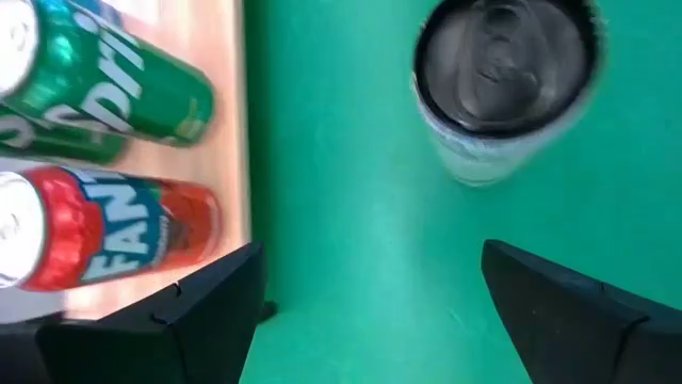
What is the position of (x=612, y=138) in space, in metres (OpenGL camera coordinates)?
(0.178, 0.038, -0.227)

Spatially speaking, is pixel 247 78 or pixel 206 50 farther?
pixel 247 78

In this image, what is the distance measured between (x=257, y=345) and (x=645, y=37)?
1.235ft

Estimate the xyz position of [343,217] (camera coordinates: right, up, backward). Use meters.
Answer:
(-0.001, -0.018, -0.290)

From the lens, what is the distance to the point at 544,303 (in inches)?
3.09

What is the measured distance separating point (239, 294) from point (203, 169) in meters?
0.23

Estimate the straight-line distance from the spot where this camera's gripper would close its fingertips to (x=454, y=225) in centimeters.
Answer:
16.6

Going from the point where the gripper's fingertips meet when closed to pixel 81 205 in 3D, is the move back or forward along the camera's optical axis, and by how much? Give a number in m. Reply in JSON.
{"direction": "forward", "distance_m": 0.063}

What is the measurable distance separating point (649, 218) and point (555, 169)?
0.203 feet

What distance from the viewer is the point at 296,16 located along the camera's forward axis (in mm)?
315

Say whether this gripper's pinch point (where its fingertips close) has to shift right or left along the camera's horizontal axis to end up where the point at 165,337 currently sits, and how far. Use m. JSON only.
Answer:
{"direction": "left", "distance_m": 0.039}

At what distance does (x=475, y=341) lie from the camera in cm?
25.1

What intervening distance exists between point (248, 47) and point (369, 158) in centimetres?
16.7

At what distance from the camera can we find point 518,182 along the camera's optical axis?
9.64 inches

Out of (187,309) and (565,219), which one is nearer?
(187,309)

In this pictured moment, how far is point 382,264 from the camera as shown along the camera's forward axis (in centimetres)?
27.7

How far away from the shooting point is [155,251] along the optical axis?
0.679ft

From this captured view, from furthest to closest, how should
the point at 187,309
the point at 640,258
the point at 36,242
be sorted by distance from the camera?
1. the point at 640,258
2. the point at 36,242
3. the point at 187,309

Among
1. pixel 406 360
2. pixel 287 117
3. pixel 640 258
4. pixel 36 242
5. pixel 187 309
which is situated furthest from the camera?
pixel 287 117

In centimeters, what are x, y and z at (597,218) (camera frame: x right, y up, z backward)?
(16.9, -1.5, -22.8)

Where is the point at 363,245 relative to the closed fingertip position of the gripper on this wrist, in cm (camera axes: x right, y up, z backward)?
(0.6, -2.2, -17.4)

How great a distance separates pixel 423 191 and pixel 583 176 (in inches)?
4.23

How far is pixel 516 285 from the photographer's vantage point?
8.9 cm

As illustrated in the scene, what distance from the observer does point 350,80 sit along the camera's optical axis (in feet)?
0.96

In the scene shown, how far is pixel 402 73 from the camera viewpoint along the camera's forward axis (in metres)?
0.28

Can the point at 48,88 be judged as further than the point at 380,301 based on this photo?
No

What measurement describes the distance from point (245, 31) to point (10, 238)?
10.03 inches
